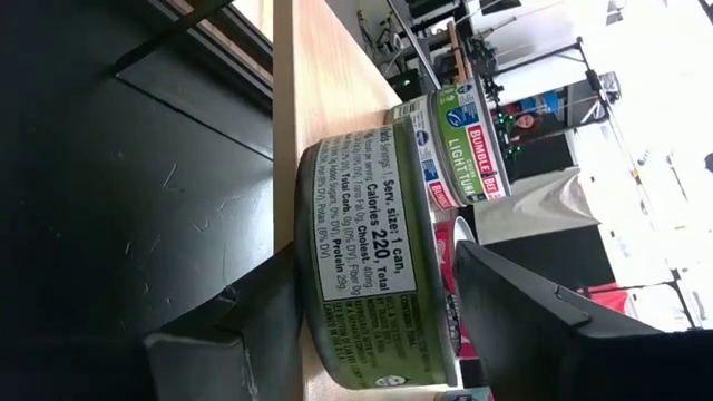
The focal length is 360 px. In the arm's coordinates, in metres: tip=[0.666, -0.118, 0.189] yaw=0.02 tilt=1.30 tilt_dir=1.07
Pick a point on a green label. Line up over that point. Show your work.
Green label: pixel (373, 256)
Spot straight below the gripper: (64, 337)
Offset right in the image ≈ -0.014 m (measured parallel to the ground, though from here the point appears right of the landing spot)
Offset up in the image ≈ -0.006 m (measured parallel to the ground, though from here the point appears above the landing spot)
Image right, in the arm's axes = (cos(yaw), sin(yaw)) = (cos(0.02), sin(0.02)) = (1.000, 0.020)
Image up, in the arm's axes = (-sin(yaw), cos(yaw)) = (-0.020, 1.000)
Move = offset right × image right + offset up × image up = -0.014 × (1.000, 0.020) + (-0.006) × (-0.020, 1.000) = (-0.014, -0.006) m
New position = tip + move = (0.666, -0.118) + (-0.014, -0.006) = (0.652, -0.124) m
Length of the move = √((-0.014)² + (-0.006)²) = 0.015 m
Already lined up (within 0.02 m)? 0.015 < 0.02, so yes
